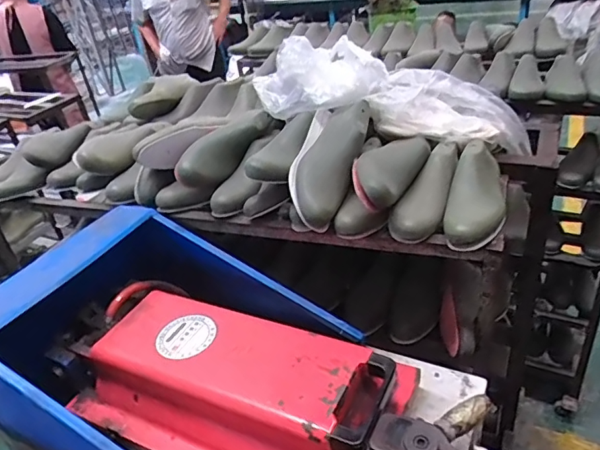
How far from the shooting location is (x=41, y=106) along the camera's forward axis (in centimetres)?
191.7

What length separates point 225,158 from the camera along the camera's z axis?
102.7 cm

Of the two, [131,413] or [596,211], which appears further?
[596,211]

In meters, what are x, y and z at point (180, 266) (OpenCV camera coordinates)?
(-0.237, 0.083, 0.986)

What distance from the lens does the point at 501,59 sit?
1453 millimetres

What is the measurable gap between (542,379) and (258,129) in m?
1.34

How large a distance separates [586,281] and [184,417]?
1414 mm

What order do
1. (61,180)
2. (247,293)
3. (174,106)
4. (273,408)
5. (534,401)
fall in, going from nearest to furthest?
(273,408) < (247,293) < (61,180) < (174,106) < (534,401)

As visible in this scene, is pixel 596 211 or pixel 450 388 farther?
pixel 596 211

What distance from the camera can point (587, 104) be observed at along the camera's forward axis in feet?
3.90

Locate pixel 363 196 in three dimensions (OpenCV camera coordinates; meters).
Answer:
(0.099, -0.045, 0.780)

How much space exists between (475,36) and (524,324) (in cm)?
100.2

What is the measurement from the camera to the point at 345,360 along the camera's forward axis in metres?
0.71

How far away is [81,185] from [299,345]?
654 mm

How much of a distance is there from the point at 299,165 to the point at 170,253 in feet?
1.06

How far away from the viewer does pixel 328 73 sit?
978 mm

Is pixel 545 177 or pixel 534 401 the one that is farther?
pixel 534 401

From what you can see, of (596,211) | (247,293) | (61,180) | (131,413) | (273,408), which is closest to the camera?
(273,408)

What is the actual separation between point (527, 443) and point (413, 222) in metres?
1.19

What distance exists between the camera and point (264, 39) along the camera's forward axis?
6.701 feet

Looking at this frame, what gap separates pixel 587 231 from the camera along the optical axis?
1.55m

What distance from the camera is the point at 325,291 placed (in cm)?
114.7

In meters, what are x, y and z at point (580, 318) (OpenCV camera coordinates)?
(0.863, 0.289, 1.523)
